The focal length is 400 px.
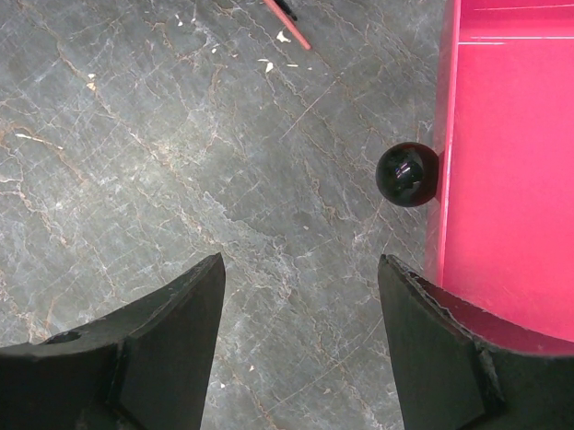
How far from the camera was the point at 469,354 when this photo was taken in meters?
0.07

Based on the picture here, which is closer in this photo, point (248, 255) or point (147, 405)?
point (147, 405)

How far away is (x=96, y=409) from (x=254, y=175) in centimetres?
24.1

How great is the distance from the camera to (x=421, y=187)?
0.579 feet

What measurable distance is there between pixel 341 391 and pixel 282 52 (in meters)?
0.26

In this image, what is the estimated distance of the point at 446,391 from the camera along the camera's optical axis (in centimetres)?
7.8

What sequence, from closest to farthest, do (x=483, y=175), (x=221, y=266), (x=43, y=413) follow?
1. (x=43, y=413)
2. (x=221, y=266)
3. (x=483, y=175)

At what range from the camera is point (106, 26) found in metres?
0.29

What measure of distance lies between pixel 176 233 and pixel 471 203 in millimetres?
197

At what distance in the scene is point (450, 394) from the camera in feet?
0.25

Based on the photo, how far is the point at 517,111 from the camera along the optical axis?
0.626 ft

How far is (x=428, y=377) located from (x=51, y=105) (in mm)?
307

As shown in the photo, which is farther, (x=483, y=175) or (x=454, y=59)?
(x=483, y=175)

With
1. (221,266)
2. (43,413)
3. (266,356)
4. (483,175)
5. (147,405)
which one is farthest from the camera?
(266,356)

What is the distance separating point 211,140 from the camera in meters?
0.29

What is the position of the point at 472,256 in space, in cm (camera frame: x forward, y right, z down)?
(18.9, 9.0, 2.0)

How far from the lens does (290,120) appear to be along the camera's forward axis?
0.973ft

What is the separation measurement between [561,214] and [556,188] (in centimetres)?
1.3

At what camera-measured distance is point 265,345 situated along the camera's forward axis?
289 millimetres

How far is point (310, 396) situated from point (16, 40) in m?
0.33

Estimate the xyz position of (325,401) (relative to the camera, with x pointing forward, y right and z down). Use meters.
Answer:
(0.289, 0.029, 0.137)

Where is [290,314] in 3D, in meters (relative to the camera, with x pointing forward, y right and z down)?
(0.291, 0.003, 0.073)
